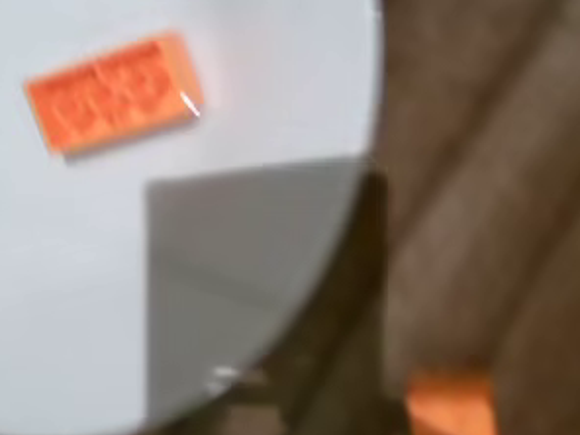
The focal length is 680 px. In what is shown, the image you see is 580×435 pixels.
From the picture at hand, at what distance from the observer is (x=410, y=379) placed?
0.544 ft

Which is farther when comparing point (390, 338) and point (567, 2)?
point (390, 338)

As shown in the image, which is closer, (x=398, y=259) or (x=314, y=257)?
(x=314, y=257)

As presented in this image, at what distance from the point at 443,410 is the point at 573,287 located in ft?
0.123

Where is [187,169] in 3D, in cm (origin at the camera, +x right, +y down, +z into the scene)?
(-2.3, -1.1, 15.2)

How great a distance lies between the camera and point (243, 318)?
14.5 centimetres

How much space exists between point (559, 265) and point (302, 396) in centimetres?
6.8

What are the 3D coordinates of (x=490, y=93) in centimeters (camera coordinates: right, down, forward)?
(4.0, -2.5, 14.6)

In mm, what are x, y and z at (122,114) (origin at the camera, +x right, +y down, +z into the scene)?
(-37, -23, 148)

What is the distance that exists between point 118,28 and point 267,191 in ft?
0.175

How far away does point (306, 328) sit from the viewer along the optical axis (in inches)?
6.67

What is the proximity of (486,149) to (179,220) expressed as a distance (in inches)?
2.66

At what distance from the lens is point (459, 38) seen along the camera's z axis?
145 millimetres

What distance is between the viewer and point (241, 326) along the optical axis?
0.145 meters

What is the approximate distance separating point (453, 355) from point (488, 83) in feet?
0.202

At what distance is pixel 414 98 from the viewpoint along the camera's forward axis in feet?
0.492

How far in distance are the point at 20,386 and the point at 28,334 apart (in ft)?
0.045

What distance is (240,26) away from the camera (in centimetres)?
14.0

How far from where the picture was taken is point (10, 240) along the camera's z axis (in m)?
0.173

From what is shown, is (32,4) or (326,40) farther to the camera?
(32,4)

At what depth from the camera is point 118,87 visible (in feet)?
0.481
